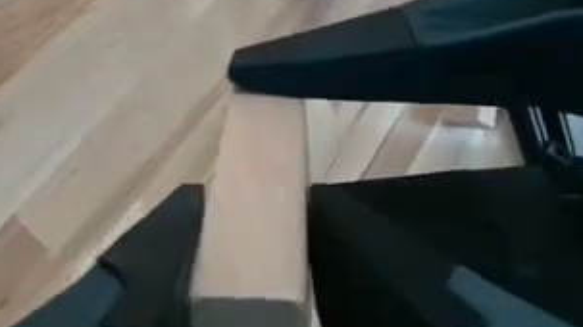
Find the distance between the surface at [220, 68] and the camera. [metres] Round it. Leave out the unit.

0.34

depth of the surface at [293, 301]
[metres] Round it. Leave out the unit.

0.08

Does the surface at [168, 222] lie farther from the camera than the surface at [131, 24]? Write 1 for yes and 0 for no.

0

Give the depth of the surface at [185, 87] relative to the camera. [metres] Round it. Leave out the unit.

0.32

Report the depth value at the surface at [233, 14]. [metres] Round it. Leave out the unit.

0.34

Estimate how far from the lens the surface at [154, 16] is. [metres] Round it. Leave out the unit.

0.30

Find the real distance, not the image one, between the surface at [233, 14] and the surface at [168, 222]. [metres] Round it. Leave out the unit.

0.27

